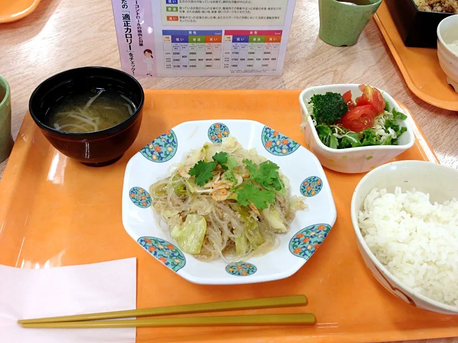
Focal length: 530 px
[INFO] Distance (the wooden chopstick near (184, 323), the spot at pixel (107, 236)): 110mm
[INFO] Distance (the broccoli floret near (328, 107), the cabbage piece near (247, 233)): 153mm
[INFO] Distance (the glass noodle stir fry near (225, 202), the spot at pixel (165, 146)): 87mm
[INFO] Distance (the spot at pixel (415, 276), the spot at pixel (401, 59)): 333mm
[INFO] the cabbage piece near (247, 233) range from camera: 462mm
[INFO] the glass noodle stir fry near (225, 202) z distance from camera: 470mm
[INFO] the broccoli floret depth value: 518mm
